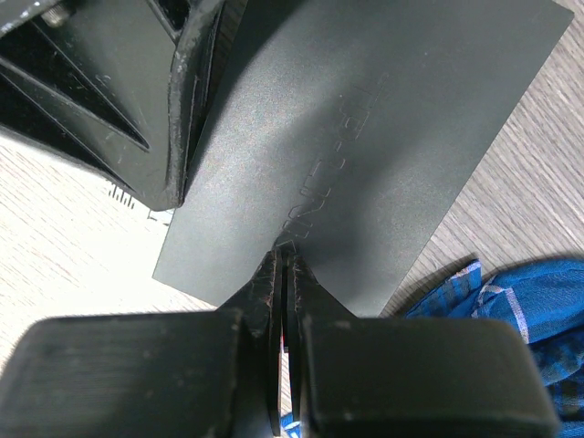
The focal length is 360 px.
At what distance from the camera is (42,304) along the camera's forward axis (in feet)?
0.673

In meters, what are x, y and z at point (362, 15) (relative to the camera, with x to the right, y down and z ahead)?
(0.023, -0.069, 0.120)

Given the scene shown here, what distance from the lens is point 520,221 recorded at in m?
0.162

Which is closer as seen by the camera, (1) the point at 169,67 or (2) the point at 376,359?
(2) the point at 376,359

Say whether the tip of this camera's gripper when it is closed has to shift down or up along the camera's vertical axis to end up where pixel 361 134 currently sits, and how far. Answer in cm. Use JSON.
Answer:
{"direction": "up", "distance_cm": 4.9}

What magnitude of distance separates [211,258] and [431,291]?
0.104 metres

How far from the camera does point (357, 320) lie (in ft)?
0.112

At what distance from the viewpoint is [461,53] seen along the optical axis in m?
0.128

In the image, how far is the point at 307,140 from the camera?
13.3 centimetres

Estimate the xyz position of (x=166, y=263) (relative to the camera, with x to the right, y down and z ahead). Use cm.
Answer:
(-5.9, 2.1, 16.6)

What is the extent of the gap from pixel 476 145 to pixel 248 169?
0.306 ft

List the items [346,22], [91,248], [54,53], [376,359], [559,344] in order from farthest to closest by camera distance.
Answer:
1. [91,248]
2. [559,344]
3. [346,22]
4. [54,53]
5. [376,359]

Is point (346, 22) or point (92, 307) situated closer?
point (346, 22)

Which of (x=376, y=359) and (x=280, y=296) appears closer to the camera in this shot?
(x=376, y=359)

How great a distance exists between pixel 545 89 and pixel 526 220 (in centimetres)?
5.6

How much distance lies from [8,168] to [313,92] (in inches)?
6.29

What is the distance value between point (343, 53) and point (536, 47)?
0.078 meters

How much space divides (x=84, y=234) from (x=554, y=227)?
0.231m

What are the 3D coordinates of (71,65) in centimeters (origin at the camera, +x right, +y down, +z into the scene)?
(-5.9, -4.1, 9.4)

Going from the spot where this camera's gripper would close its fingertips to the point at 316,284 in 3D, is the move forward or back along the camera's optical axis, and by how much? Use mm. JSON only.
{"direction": "back", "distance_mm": 45}

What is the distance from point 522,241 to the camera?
0.165 metres

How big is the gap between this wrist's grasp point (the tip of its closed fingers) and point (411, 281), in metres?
0.069

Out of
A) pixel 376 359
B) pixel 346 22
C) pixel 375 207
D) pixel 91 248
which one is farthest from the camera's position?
pixel 91 248

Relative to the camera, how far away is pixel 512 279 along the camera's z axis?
0.165m

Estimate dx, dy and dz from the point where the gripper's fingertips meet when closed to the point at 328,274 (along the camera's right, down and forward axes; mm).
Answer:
(17, 5, 2)

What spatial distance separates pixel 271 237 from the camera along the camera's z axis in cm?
14.7

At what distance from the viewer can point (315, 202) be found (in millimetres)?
141
